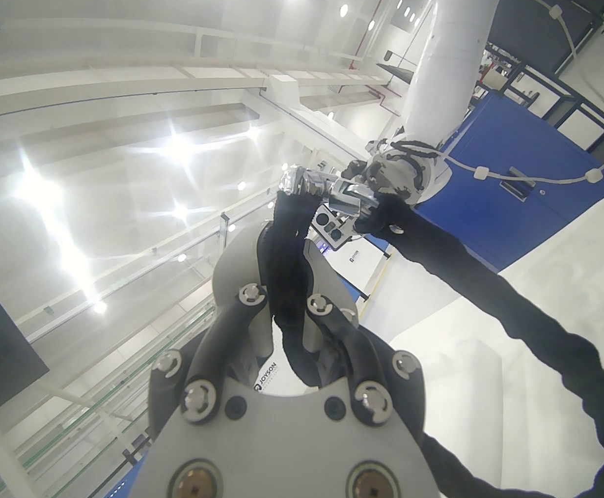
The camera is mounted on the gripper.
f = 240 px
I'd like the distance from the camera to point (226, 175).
Looks like 444.3 centimeters.

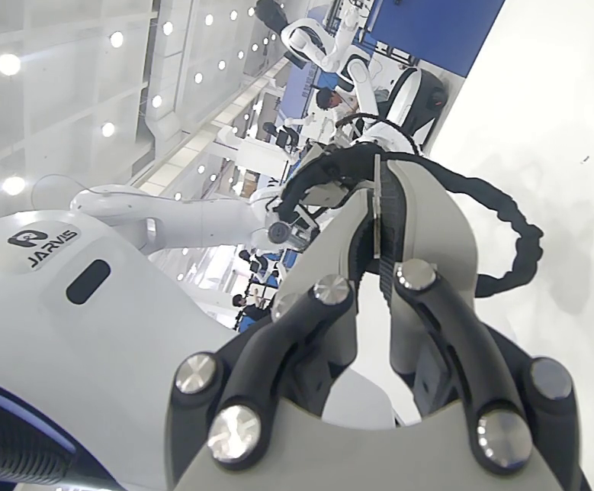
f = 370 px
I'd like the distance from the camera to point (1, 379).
Looks like 38.8 centimeters.

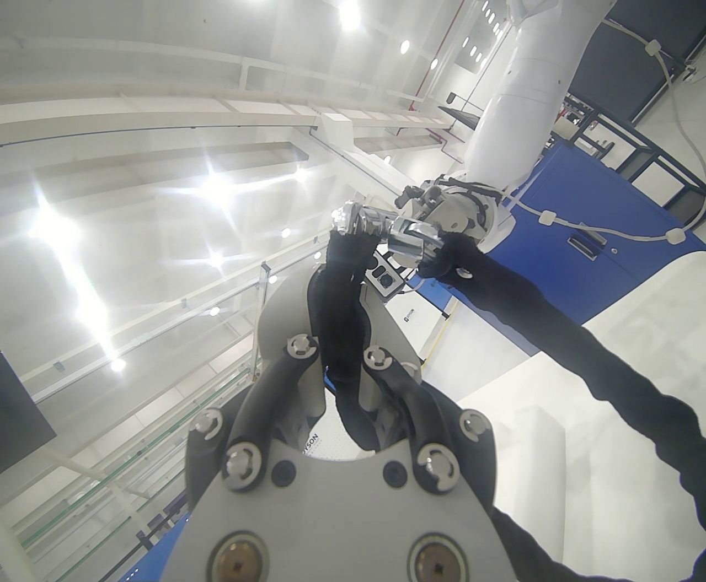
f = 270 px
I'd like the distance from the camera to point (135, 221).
Looks like 309.6 centimeters.

